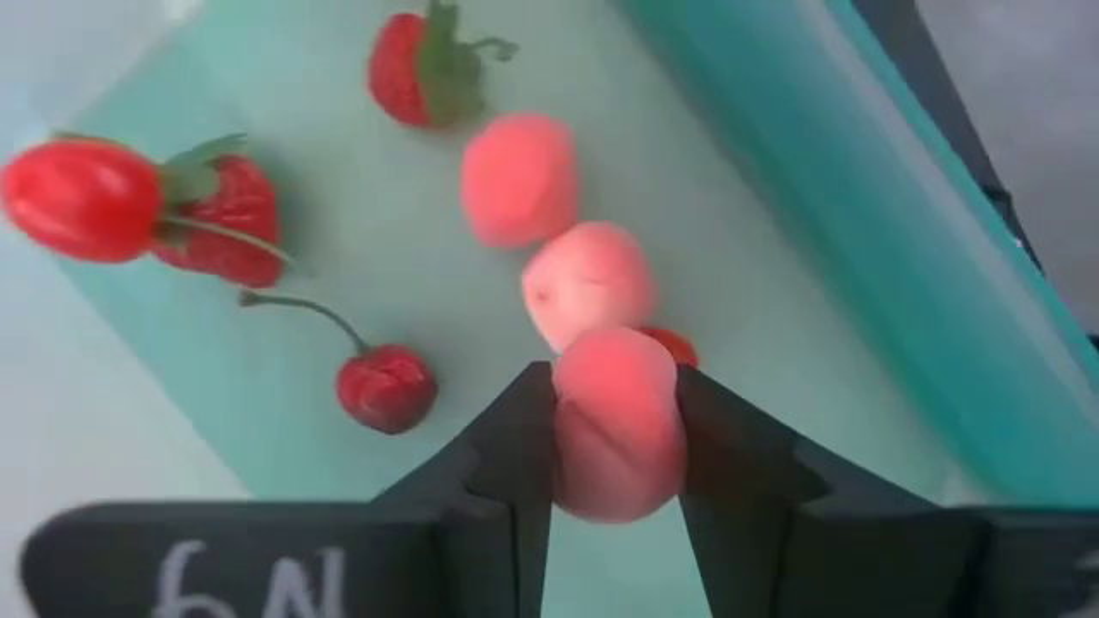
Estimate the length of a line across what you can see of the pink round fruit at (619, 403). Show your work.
Physical size ≈ 3.2 cm
Edges: (618, 328), (621, 522)
Size in pixels = sqrt((621 - 618)^2 + (522 - 328)^2) = 194 px
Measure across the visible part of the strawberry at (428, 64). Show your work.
Physical size ≈ 2.7 cm
Edges: (377, 35), (479, 93)
Size in pixels = sqrt((479 - 377)^2 + (93 - 35)^2) = 117 px
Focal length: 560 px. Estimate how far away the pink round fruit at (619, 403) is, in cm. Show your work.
Distance = focal length * physical size / size in pixels = 560 * 3.2 / 194 = 9.2 cm
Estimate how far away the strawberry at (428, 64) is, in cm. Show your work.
Distance = focal length * physical size / size in pixels = 560 * 2.7 / 117 = 12.9 cm
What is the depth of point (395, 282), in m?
0.154
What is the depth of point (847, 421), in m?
0.149
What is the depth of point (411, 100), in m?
0.138
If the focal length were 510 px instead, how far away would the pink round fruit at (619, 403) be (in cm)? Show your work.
Distance = focal length * physical size / size in pixels = 510 * 3.2 / 194 = 8.4 cm
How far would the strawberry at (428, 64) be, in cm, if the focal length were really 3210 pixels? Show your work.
Distance = focal length * physical size / size in pixels = 3210 * 2.7 / 117 = 74.1 cm
